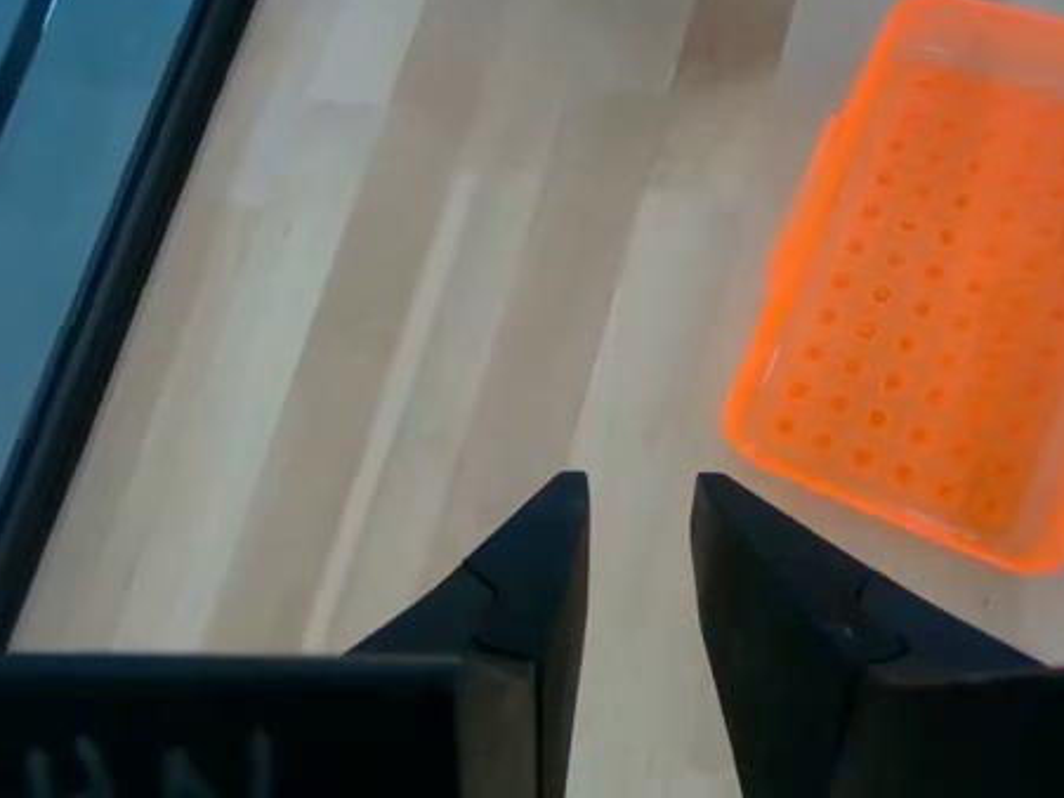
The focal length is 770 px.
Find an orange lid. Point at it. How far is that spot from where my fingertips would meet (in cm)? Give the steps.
Where the fingertips would meet: pixel (643, 514), depth ≈ 11.0 cm
Orange lid: pixel (977, 263), depth ≈ 31.8 cm
Forward = object depth − fingertip depth = 31.8 − 11.0 = 20.8 cm
Right of the fingertips ≈ 16.0 cm
Down from the fingertips ≈ -6.8 cm
Straight-line distance = √(forward² + right² + down²) = √(20.8² + 16.0² + (-6.8)²) = 27.1 cm
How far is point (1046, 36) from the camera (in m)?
0.32
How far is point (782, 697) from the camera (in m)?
0.07
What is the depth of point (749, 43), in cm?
36.5
